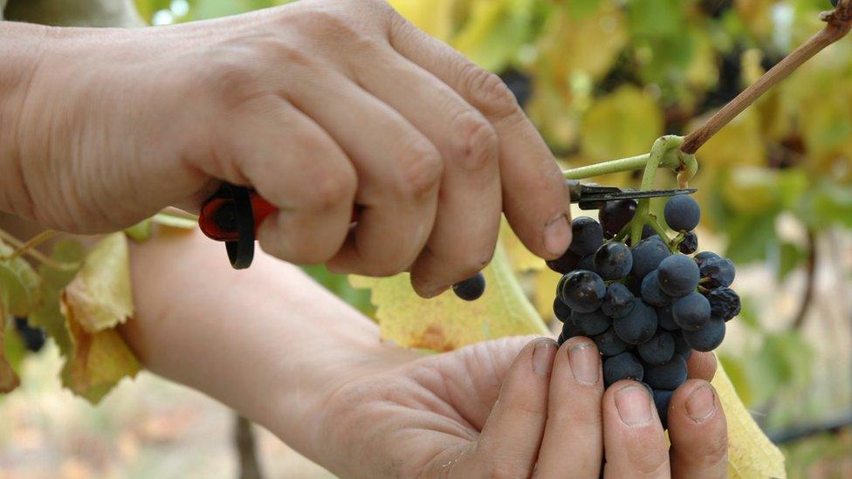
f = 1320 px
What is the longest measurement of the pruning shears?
18.0 cm
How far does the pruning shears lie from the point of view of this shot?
47.2 cm
